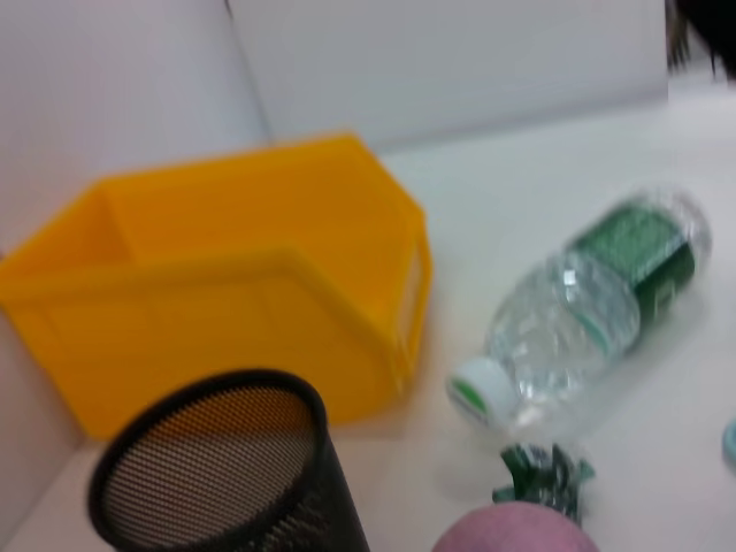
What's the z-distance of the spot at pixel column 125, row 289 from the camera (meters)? The spot at pixel column 125, row 289 sits about 0.344 meters away.
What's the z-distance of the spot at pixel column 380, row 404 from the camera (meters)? The spot at pixel column 380, row 404 sits about 0.347 meters away.
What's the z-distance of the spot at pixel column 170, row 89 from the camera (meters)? The spot at pixel column 170, row 89 sits about 0.569 meters away.
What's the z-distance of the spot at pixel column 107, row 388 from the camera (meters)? The spot at pixel column 107, row 388 sits about 0.388 meters away.
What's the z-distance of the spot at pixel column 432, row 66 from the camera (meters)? The spot at pixel column 432, row 66 sits about 0.679 meters away.
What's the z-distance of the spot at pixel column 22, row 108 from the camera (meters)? The spot at pixel column 22, row 108 sits about 0.412 meters away.
